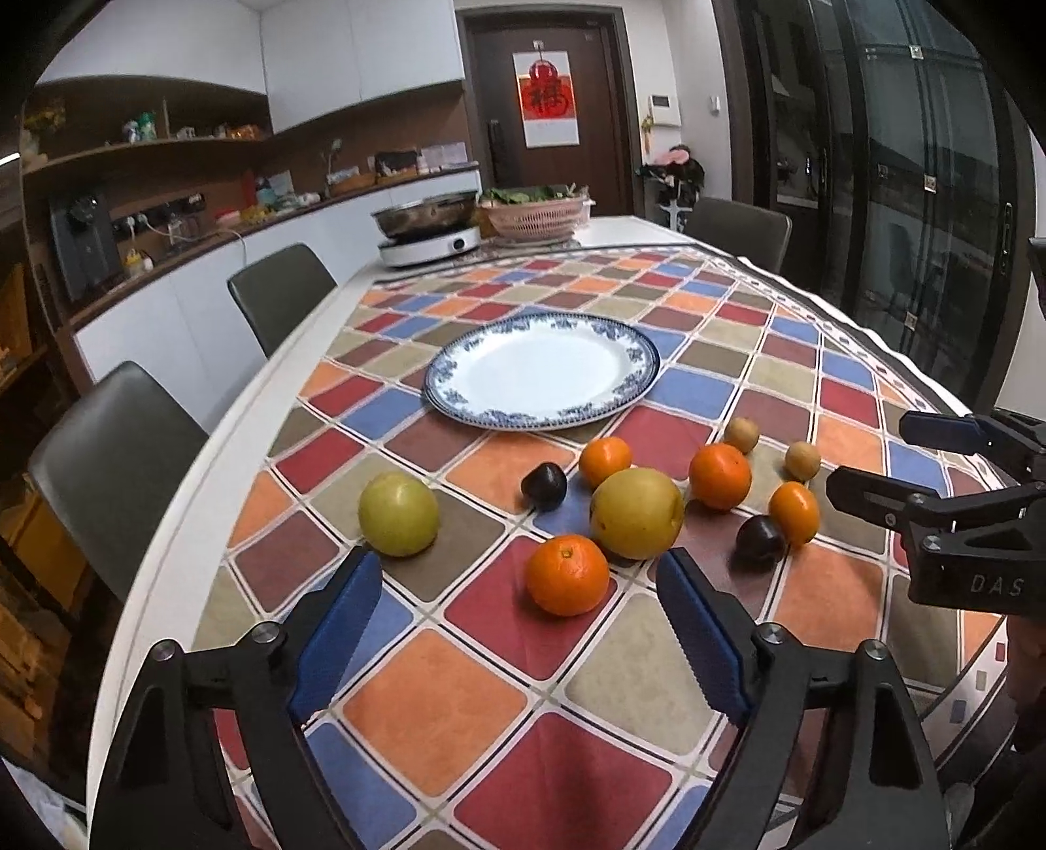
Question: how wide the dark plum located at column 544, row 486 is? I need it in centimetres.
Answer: 2.8 centimetres or so.

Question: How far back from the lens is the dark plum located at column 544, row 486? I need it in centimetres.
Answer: 23.4 centimetres or so.

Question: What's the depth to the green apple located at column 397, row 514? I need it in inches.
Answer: 8.3 inches, roughly.

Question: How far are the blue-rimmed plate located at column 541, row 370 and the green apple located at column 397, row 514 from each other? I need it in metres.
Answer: Looks like 0.214 metres.

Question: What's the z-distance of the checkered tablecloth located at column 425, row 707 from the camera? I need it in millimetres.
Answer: Its depth is about 156 millimetres.

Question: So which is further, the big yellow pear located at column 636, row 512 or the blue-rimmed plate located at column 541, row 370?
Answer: The blue-rimmed plate is the more distant one.

